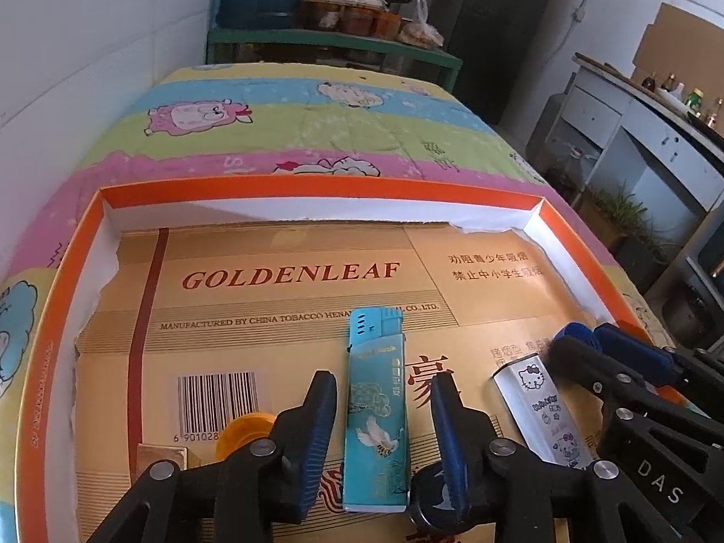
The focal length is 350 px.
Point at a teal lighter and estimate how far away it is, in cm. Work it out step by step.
Position in the image: (375, 412)
Edge pixels: (347, 408), (405, 409)
Size in the image = √((405 − 347)² + (409 − 408)²) = 58 px
Real size ≈ 2.1 cm
Depth = focal length × real size ÷ size in the image = 350 × 2.1 ÷ 58 = 12.7 cm
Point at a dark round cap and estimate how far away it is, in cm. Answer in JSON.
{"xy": [437, 490], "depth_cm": 10.6}
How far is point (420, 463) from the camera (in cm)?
12.1
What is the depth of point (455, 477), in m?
0.073
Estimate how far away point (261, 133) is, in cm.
27.7
